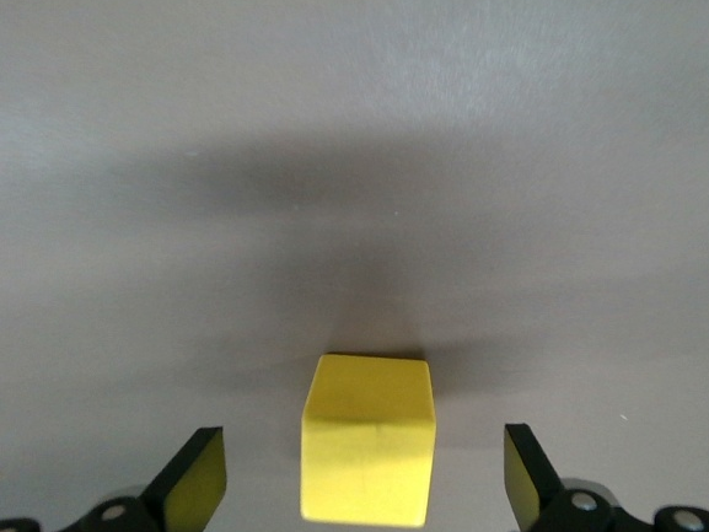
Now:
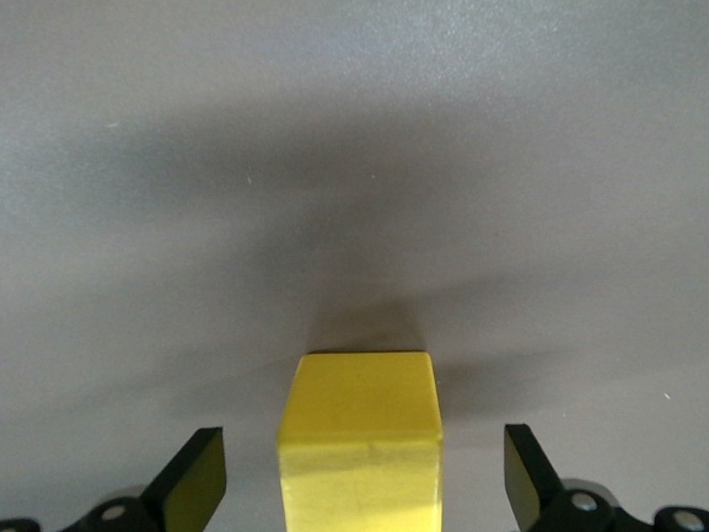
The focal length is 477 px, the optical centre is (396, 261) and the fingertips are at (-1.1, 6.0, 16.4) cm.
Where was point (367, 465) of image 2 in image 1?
[373, 445]
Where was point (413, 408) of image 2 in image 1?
[414, 403]
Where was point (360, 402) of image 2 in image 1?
[370, 395]
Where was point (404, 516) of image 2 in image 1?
[399, 491]
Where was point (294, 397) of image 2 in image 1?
[315, 387]
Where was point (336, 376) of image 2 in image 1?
[350, 373]
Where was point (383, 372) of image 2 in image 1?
[390, 373]
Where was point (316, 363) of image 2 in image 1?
[333, 361]
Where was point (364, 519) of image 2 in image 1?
[365, 490]
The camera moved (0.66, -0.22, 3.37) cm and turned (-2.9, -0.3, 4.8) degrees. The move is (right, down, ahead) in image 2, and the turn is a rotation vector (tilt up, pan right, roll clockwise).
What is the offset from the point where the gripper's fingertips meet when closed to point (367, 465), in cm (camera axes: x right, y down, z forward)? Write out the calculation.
Same point in image 1: (373, 445)
Lens distortion: small
Corrected for the turn = (373, 445) rotated by (2.9, 0.3, -4.8) degrees = (390, 419)
Disparity in y = 419 - 465 = -46 px
Pixels from centre = 419 - 261 = 158 px
Depth = (focal length × move down - pixels from centre × move ahead) / disparity = (477 × (-0.22) - 158 × 3.37) / (-46) = (-104.94 - 532.46) / (-46) = -637.4 / (-46) = 13.9 cm
Right of the camera = (x - centre x) × depth / focal length = (367 - 396) × 13.9 / 477 = -0.8 cm
Down from the camera = (y - centre y) × depth / focal length = (465 - 261) × 13.9 / 477 = 5.9 cm
From the fingertips = (right, down, depth) - fingertips = (-0.8, 5.9, 13.9) - (-1.1, 6.0, 16.4) = (0.3, -0.1, -2.5) cm
Between the fingers? maybe
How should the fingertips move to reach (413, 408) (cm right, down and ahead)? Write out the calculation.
Same point in image 1: (414, 403)
Lens distortion: small
Corrected for the turn = (414, 403) rotated by (2.9, 0.3, -4.8) degrees = (427, 375)
Disparity in y = 375 - 408 = -33 px
Pixels from centre = 375 - 261 = 114 px
Depth = (focal length × move down - pixels from centre × move ahead) / disparity = (477 × (-0.22) - 114 × 3.37) / (-33) = (-104.94 - 384.18) / (-33) = -489.12 / (-33) = 14.8 cm
Right of the camera = (x - centre x) × depth / focal length = (413 - 396) × 14.8 / 477 = 0.5 cm
Down from the camera = (y - centre y) × depth / focal length = (408 - 261) × 14.8 / 477 = 4.6 cm
From the fingertips = (right, down, depth) - fingertips = (0.5, 4.6, 14.8) - (-1.1, 6.0, 16.4) = (1.6, -1.4, -1.6) cm
Between the fingers? maybe
